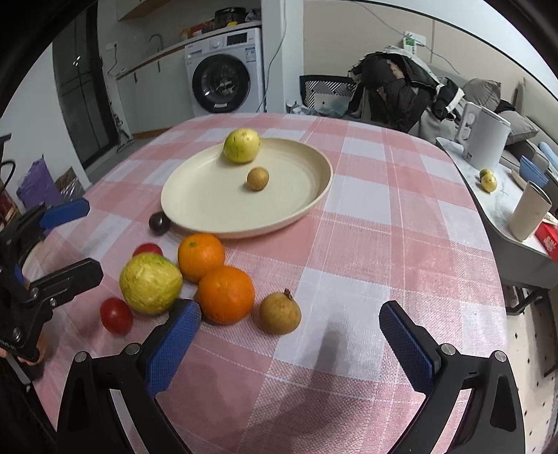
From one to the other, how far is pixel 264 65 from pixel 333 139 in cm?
165.1

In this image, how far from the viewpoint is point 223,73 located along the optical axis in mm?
1416

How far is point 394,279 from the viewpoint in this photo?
0.15m

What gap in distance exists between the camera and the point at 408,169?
27.2cm

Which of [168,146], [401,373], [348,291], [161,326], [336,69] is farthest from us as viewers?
[336,69]

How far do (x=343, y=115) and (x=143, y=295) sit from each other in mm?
1832

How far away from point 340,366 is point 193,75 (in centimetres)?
203.2

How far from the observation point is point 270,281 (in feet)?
0.53

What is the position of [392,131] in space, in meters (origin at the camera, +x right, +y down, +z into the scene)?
(0.241, -0.211, 0.390)

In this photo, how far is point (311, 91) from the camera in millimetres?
1682

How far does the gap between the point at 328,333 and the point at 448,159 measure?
393 millimetres

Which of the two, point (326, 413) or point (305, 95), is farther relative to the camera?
point (305, 95)

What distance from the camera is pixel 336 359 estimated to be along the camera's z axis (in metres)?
0.11

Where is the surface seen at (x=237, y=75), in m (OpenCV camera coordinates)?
(-0.347, -1.223, 1.415)

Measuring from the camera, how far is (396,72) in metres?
0.73

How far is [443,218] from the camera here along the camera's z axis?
19.7 cm

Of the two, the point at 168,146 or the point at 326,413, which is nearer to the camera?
the point at 326,413

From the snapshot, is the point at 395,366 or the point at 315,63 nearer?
the point at 395,366

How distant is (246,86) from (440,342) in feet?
6.12

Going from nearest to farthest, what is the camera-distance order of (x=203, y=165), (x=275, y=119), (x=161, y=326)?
(x=161, y=326) < (x=203, y=165) < (x=275, y=119)

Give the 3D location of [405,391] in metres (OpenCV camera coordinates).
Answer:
(0.080, 0.103, 0.090)

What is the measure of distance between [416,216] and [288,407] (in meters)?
0.22

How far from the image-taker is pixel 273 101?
63.69 inches
